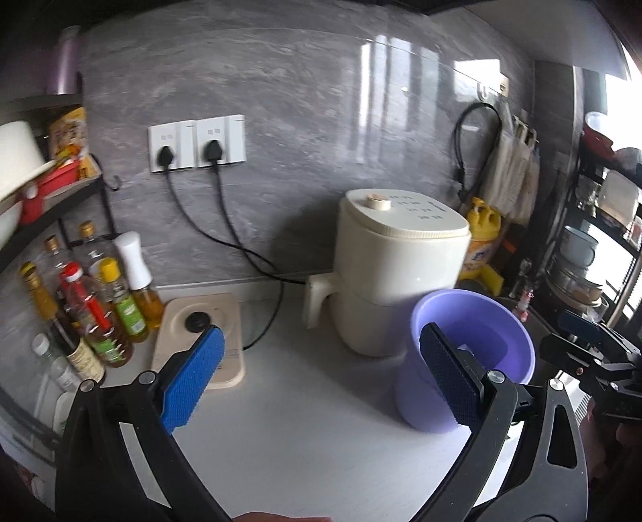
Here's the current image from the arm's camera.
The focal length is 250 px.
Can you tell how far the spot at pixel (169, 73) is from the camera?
Approx. 10.7 inches
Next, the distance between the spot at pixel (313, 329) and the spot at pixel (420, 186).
Approx. 15.7 inches
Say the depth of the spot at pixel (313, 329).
Approx. 18.9 inches
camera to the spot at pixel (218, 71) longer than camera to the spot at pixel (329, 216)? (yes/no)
No
